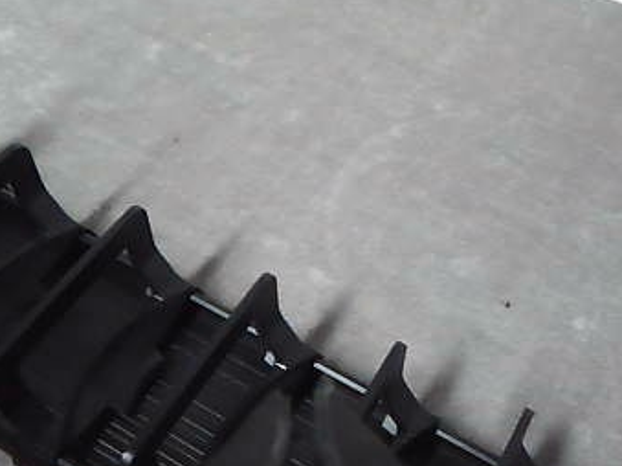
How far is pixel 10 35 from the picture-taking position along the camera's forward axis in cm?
56.9

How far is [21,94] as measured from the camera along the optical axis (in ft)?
1.757

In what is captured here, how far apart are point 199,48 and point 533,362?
1.004 ft

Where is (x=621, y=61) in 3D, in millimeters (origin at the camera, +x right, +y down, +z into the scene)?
(214, -118, 574)

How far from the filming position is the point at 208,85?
54.7 centimetres

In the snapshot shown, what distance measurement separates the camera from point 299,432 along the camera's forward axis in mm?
389

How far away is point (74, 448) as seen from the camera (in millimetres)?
363

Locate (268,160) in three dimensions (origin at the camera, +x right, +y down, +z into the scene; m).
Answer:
(-0.026, -0.045, 0.508)

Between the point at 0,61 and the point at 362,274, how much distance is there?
0.952 feet

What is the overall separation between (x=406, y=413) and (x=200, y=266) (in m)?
0.148

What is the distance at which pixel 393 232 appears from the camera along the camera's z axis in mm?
478

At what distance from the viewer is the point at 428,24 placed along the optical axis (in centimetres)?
59.2

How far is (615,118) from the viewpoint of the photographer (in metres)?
0.540

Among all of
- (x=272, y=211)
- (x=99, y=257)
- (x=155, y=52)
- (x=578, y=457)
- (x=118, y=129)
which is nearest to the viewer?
(x=99, y=257)

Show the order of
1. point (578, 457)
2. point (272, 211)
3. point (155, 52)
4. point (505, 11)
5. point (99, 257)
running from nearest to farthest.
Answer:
point (99, 257), point (578, 457), point (272, 211), point (155, 52), point (505, 11)

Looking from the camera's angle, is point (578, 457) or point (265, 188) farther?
point (265, 188)

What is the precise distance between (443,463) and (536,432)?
5.3cm

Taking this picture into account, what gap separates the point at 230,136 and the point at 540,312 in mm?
215

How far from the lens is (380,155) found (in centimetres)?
51.5

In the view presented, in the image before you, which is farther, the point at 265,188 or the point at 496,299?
the point at 265,188

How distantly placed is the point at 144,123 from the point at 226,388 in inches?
8.22

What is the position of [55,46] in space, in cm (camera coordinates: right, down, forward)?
(-17.5, -12.8, 56.4)
